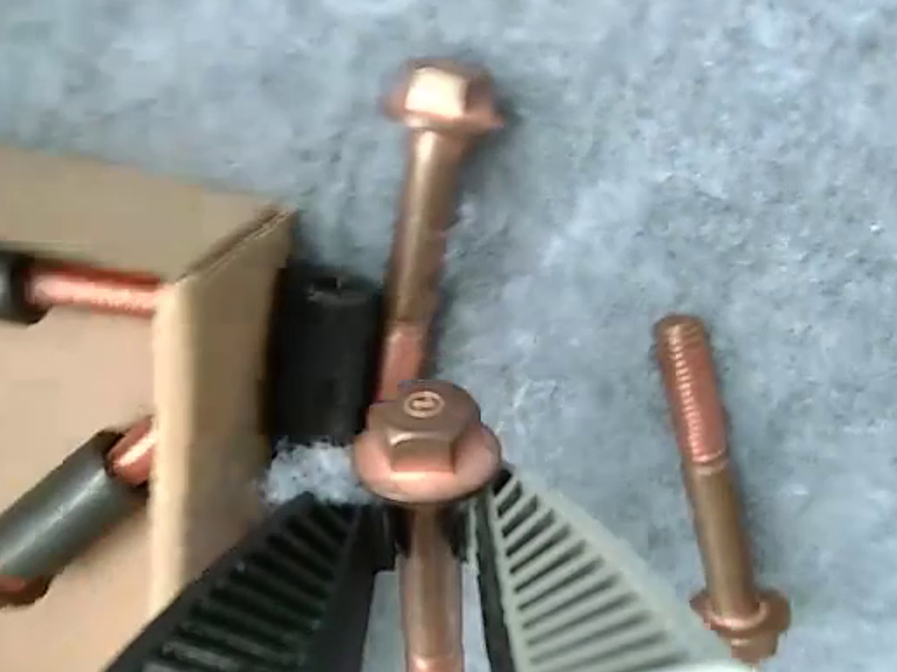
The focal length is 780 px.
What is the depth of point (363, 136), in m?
0.14
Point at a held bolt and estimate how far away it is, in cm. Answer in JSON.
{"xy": [427, 441], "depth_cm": 11.0}
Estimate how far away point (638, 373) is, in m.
0.15
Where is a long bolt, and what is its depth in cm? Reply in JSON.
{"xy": [427, 213], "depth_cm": 13.0}
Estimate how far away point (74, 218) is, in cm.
11.2
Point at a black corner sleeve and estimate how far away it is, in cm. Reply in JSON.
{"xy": [321, 352], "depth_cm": 13.8}
